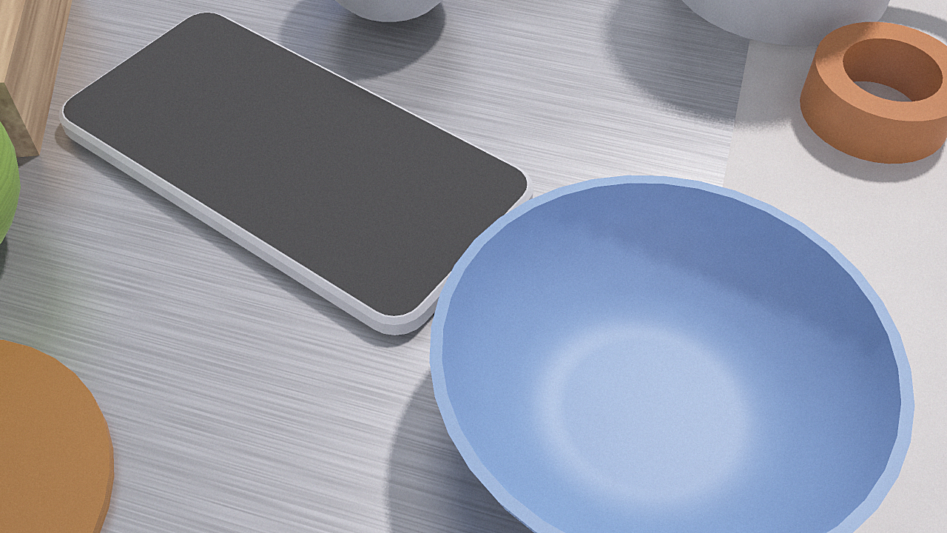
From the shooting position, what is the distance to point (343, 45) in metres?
0.354

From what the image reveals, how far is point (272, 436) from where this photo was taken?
25.4 cm

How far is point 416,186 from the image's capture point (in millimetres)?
299

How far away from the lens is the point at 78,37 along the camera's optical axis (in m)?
0.356

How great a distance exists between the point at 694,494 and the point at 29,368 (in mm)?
179

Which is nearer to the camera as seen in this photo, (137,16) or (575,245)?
(575,245)

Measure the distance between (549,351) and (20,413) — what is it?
14.1 centimetres

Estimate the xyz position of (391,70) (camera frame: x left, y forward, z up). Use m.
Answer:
(0.029, 0.345, 0.070)

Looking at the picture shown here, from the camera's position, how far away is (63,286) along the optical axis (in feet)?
0.933

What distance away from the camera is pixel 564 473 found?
24.4 centimetres

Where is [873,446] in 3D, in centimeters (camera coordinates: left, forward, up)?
(-9.3, 22.5, -4.2)

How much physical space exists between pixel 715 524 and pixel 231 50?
0.225m

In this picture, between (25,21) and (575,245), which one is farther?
(25,21)

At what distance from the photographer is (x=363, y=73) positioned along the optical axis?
1.129 ft

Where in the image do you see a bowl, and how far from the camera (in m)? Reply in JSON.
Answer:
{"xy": [669, 366], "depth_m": 0.264}

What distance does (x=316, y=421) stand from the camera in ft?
0.843

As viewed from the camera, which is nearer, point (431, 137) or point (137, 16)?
point (431, 137)
